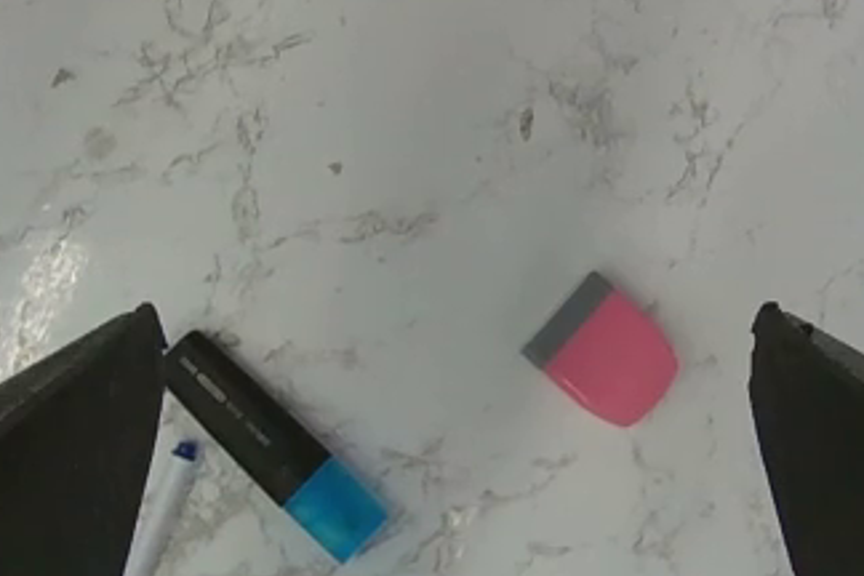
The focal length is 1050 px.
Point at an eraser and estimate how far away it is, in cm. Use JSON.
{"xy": [604, 348], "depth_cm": 40.3}
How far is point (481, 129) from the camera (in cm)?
43.4
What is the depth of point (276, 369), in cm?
41.5
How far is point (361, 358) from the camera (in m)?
0.417
